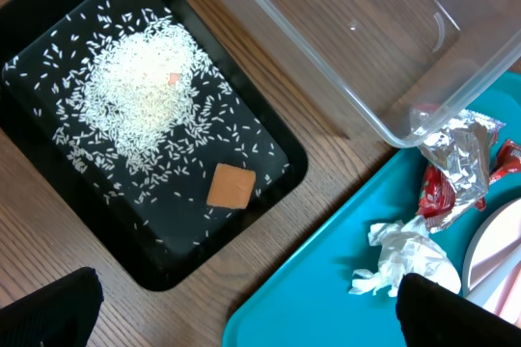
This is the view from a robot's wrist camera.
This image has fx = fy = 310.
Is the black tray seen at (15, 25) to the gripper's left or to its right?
left
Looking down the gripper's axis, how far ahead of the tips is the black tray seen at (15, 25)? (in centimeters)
22.4 centimeters
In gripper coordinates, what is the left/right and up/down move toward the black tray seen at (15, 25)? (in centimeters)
20.1 centimeters to the left and 7.0 centimeters up
